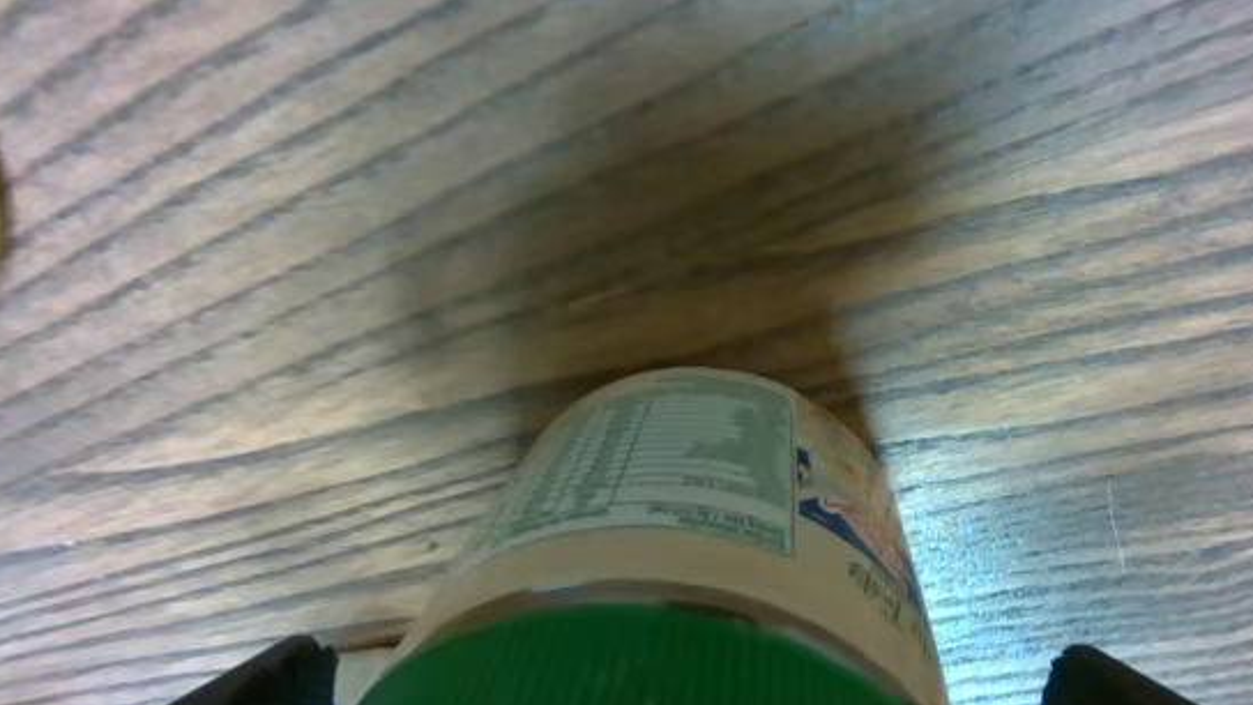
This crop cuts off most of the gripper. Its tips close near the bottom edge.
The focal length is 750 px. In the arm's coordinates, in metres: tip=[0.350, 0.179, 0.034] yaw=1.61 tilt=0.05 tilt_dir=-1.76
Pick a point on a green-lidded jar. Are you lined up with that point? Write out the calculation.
Green-lidded jar: pixel (666, 664)
Where the gripper would land: (722, 509)
Error right in the image ≈ -0.001 m
Error up in the image ≈ 0.029 m, ignoring height (the point only appears below the landing spot because of the viewpoint)
Image right, in the arm's axes = (cos(yaw), sin(yaw)) = (cos(1.61), sin(1.61)) = (-0.039, 0.999)
Image up, in the arm's axes = (-sin(yaw), cos(yaw)) = (-0.999, -0.039)
Move = error right * image right + error up * image up = -0.001 * (-0.039, 0.999) + 0.029 * (-0.999, -0.039) = (-0.029, -0.002) m
New position = tip + move = (0.350, 0.179) + (-0.029, -0.002) = (0.321, 0.177) m
Distance to move = sqrt((-0.029)^2 + (-0.002)^2) = 0.029 m
Lined up (within 0.02 m)? 0.029 >= 0.02, so no
